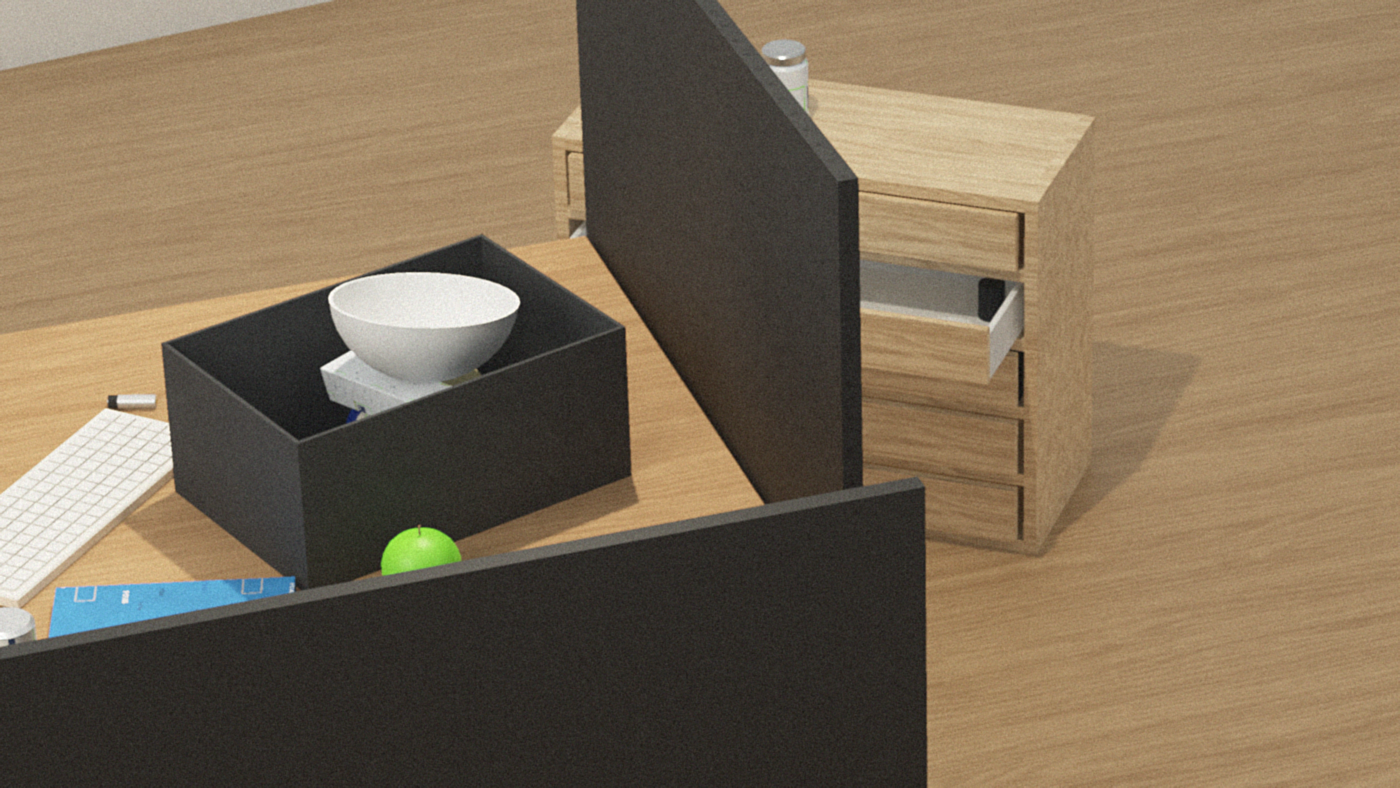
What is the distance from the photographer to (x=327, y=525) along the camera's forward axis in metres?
4.653

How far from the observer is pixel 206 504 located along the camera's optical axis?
4808 millimetres

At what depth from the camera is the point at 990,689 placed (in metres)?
6.070

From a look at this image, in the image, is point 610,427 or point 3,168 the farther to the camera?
point 3,168

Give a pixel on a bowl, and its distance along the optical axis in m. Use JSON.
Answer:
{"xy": [423, 323], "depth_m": 4.869}

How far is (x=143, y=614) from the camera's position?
4620mm

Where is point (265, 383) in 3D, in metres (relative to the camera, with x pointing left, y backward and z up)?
(0.438, -4.871, 0.011)

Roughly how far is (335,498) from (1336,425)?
2337 mm

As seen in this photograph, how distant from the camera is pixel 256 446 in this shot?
183.82 inches

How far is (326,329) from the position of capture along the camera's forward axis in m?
4.891

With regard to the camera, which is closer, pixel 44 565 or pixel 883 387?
pixel 44 565

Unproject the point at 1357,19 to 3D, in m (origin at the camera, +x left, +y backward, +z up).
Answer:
(-1.063, -7.801, 0.605)

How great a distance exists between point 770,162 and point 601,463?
414mm

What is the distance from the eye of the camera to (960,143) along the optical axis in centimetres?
626.2

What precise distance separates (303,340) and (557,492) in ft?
1.009

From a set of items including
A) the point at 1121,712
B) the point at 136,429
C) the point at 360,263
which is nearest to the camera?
the point at 136,429

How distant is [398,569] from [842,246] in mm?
553

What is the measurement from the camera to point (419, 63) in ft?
25.455
